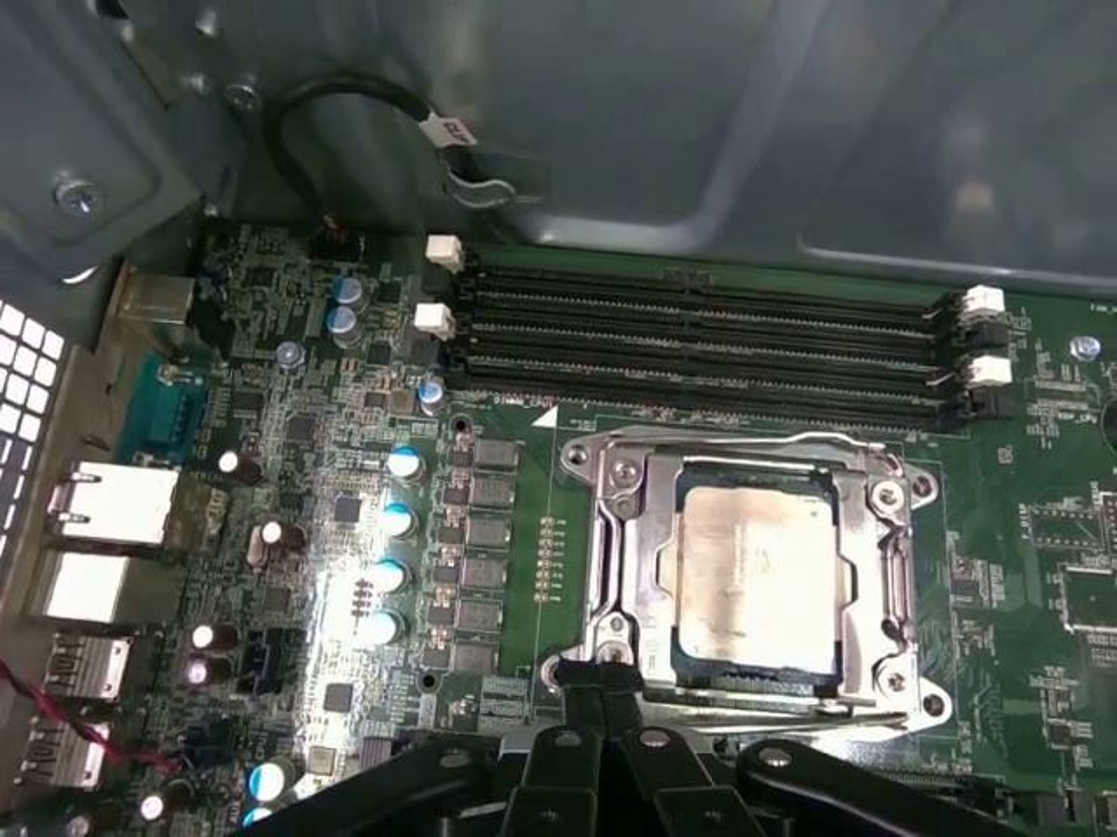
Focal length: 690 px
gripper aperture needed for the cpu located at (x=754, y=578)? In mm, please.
about 42 mm

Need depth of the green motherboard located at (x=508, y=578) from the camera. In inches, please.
about 7.0 in

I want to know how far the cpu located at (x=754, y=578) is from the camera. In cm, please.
about 17.3 cm

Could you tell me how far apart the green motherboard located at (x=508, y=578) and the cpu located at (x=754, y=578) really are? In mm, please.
about 62 mm

